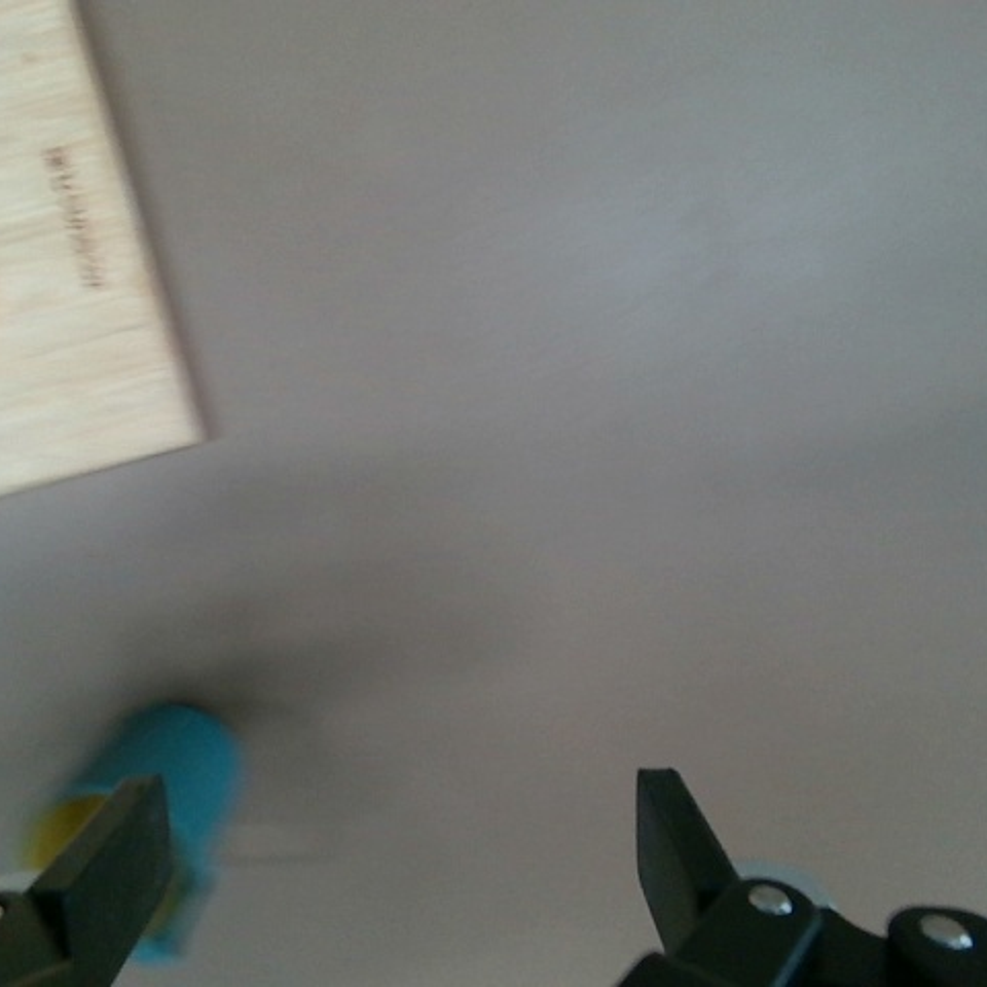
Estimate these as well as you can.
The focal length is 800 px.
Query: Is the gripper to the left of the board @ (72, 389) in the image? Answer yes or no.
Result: no
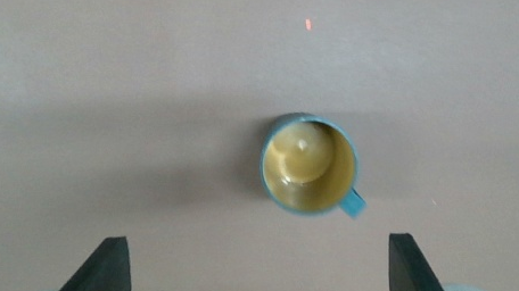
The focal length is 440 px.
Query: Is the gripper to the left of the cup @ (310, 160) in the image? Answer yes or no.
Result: yes
